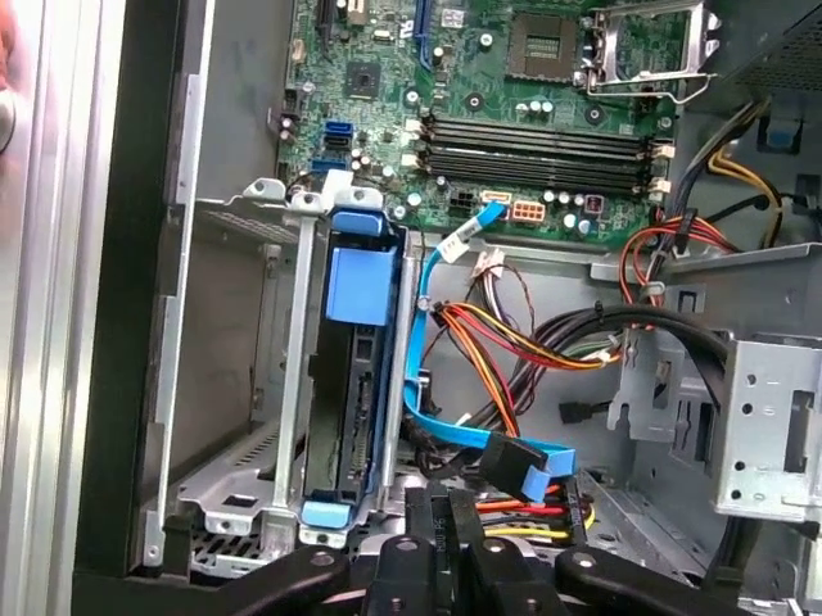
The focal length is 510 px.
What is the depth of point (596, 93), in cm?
31.3
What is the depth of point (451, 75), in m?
0.32
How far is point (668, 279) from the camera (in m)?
0.29
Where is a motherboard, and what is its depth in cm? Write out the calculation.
Pixel: (452, 103)
Opposite edges: (285, 95), (673, 130)
Apparent size = sqrt((673 - 285)**2 + (130 - 95)**2) = 390 px
Actual size ~ 24.2 cm
Distance from the camera = focal length * actual size / apparent size = 510 * 24.2 / 390 = 31.6 cm
